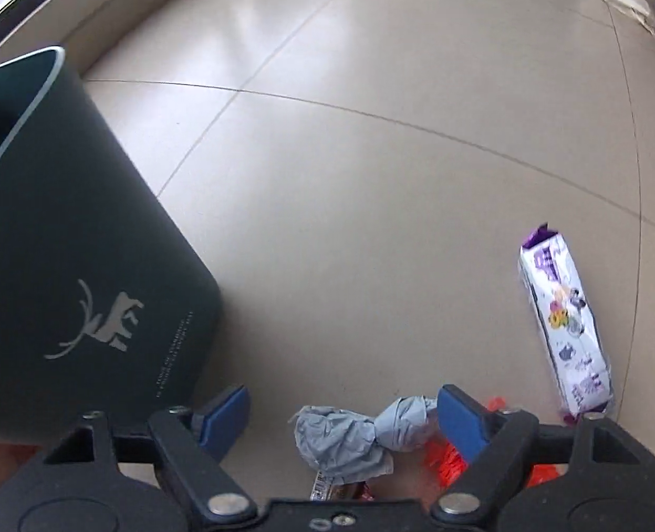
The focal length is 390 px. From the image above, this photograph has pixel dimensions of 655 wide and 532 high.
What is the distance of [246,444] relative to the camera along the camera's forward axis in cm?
32.5

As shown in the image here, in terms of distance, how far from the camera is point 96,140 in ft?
0.584

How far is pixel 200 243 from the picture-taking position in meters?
0.421

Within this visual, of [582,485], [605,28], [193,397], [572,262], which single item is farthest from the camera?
[605,28]

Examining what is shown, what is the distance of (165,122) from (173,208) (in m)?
0.176

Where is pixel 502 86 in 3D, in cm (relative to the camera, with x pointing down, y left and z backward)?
(-27.3, -25.5, -49.0)

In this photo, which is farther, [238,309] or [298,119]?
[298,119]

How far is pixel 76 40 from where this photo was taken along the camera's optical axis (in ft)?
1.976

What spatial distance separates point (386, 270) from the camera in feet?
1.253

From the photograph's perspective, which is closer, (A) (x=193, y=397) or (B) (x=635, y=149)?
(A) (x=193, y=397)

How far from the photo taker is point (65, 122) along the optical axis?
0.496 feet

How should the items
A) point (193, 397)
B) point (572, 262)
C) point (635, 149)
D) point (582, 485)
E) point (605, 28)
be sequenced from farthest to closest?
point (605, 28)
point (635, 149)
point (193, 397)
point (572, 262)
point (582, 485)

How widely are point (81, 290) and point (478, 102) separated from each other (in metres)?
0.513

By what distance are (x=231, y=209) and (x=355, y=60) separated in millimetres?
312

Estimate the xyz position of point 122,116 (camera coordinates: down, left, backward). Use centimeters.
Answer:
(-25.5, 34.3, -55.0)

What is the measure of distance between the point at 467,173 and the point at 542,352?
220 millimetres

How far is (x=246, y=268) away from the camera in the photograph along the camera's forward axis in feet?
1.315

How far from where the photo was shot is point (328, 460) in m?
0.266

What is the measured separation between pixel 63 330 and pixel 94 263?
1.68 inches

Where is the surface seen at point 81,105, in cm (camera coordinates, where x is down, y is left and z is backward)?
(-8.6, 12.8, -16.0)

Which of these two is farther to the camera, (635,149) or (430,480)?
(635,149)

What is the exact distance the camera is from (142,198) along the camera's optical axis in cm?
23.2

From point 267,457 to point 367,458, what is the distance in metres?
0.104
